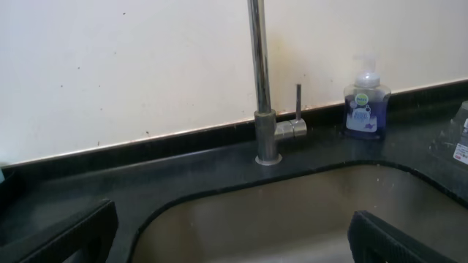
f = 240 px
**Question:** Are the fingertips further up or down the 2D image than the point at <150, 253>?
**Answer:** up

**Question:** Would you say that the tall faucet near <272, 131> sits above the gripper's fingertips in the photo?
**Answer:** yes

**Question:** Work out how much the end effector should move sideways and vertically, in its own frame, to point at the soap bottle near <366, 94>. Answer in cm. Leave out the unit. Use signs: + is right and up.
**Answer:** (24.7, -7.2)

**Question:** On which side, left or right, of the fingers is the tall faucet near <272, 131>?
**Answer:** right

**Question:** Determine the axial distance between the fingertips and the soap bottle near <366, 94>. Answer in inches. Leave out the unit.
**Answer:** 14.5

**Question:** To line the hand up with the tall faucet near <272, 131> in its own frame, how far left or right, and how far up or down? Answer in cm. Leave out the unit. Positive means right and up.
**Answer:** (6.3, -11.8)

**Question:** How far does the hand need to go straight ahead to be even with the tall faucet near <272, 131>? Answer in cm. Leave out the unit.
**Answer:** 30.1

